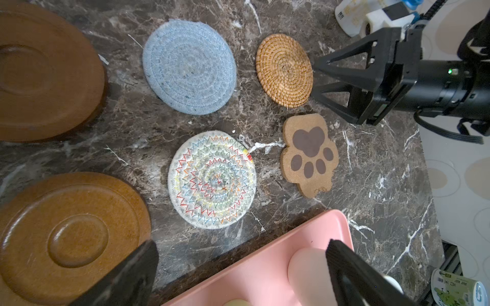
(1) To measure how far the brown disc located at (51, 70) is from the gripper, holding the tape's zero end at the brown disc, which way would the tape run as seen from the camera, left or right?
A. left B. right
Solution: B
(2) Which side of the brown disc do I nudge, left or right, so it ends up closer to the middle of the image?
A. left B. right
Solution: A
